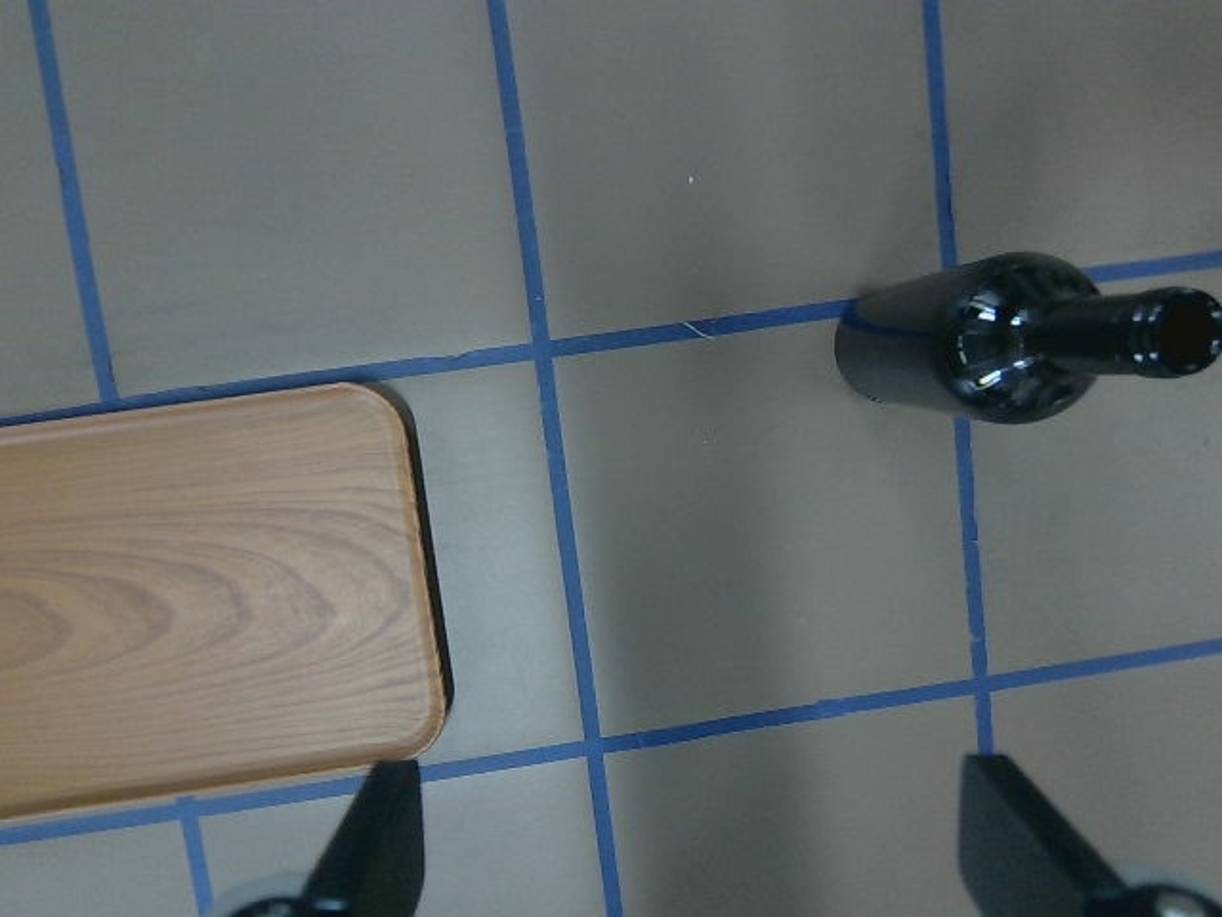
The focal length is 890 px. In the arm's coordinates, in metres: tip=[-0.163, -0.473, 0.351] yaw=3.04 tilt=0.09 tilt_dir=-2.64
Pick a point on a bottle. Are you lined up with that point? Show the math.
Bottle: at (1003, 339)
Going straight down, the gripper lands at: (596, 522)
Offset right in the image ≈ 0.157 m
Offset up in the image ≈ 0.091 m
Image right, in the arm's axes = (cos(yaw), sin(yaw)) = (cos(3.04), sin(3.04)) = (-0.995, 0.101)
Image up, in the arm's axes = (-sin(yaw), cos(yaw)) = (-0.101, -0.995)
Move = offset right × image right + offset up × image up = 0.157 × (-0.995, 0.101) + 0.091 × (-0.101, -0.995) = (-0.165, -0.075) m
New position = tip + move = (-0.163, -0.473) + (-0.165, -0.075) = (-0.328, -0.548) m
Length of the move = √((-0.165)² + (-0.075)²) = 0.181 m
Lined up (within 0.02 m)? 0.181 ≥ 0.02, so no
